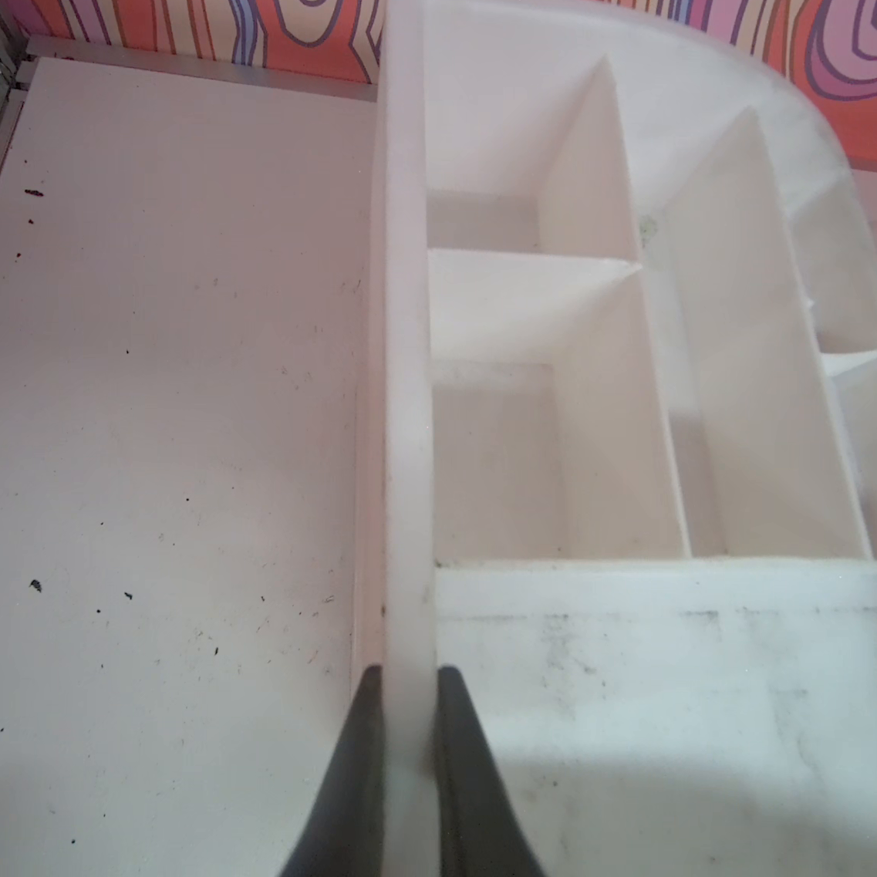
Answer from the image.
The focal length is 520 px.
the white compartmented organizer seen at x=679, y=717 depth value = 14.3 cm.
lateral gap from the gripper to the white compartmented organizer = 7.5 cm to the right.
